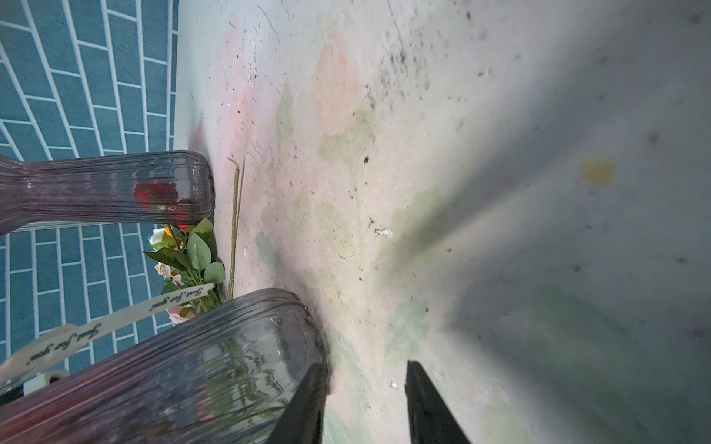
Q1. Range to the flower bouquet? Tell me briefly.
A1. About 38.8 cm.

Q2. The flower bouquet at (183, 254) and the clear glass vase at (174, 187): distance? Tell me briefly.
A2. 10.3 cm

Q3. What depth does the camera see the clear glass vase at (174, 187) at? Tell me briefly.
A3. I'd estimate 34.1 cm.

